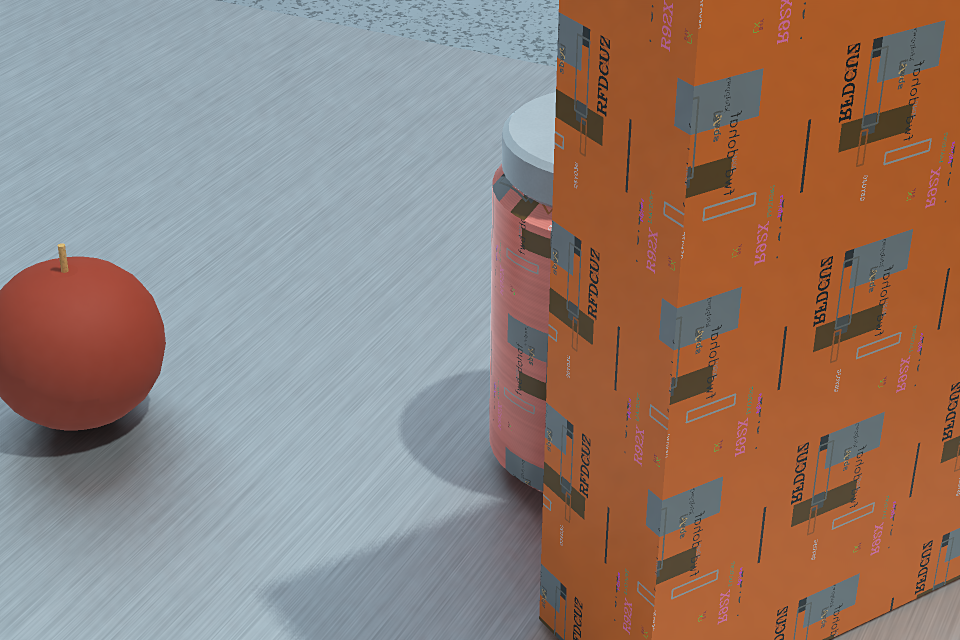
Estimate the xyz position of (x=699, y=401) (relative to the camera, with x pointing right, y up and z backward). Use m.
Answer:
(0.056, -0.021, -0.439)

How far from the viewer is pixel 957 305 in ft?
1.577

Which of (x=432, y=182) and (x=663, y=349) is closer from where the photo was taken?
(x=663, y=349)

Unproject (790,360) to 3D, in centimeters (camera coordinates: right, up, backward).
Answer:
(8.1, -1.1, -45.1)

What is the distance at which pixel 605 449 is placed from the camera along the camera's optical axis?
0.466m

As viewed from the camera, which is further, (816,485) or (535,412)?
(535,412)

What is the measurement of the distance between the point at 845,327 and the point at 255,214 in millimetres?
362

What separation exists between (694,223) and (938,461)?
5.82 inches

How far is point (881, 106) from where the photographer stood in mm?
426

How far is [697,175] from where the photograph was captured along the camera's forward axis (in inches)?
15.81

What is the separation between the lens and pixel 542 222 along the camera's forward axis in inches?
20.76

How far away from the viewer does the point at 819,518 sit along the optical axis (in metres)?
0.491

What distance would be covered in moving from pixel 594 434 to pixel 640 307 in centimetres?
5.1

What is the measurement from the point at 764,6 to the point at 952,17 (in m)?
0.064

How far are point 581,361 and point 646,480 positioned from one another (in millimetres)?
37

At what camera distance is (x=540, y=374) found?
1.816 ft

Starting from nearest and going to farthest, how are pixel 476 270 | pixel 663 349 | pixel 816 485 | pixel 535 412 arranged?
pixel 663 349 < pixel 816 485 < pixel 535 412 < pixel 476 270

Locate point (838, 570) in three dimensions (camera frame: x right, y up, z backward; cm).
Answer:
(10.6, -7.4, -50.8)

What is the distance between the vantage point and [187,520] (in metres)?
0.571

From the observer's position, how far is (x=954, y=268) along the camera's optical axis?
47.2 cm

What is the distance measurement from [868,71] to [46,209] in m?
0.446

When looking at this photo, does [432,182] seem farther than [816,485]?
Yes

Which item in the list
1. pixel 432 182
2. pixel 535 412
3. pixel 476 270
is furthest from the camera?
pixel 432 182
